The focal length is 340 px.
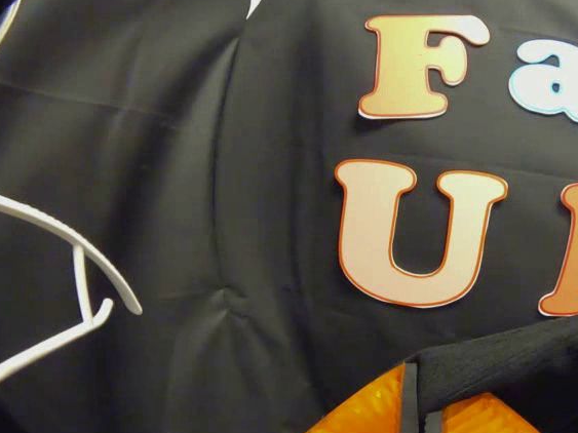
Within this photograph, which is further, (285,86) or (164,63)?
(285,86)

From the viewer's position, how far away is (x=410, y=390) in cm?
10.6

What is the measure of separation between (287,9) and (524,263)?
0.96 metres

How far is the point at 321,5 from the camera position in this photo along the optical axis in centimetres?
73.6

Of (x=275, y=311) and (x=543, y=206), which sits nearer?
(x=543, y=206)

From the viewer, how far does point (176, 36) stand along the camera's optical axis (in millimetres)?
579

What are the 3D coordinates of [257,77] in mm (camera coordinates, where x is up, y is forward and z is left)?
(390, 776, 110)

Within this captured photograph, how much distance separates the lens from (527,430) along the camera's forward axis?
0.211 feet

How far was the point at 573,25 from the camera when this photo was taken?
462 mm

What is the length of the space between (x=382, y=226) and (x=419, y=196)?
0.344 ft

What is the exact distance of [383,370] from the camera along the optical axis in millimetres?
689

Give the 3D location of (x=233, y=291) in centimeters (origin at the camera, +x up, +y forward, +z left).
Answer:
(-20.0, 77.7, 14.5)

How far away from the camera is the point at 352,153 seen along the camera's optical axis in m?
0.69

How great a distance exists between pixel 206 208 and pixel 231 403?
21.32 inches

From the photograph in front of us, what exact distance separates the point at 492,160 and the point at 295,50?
0.59 m

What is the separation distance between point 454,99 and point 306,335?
0.72 meters

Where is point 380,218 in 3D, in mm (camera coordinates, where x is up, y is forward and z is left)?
(-4, 662, -189)

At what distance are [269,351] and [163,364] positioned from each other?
292 millimetres

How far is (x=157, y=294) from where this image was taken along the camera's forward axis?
0.63 meters

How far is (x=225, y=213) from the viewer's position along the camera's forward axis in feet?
2.55

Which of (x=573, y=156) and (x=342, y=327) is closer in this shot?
(x=573, y=156)
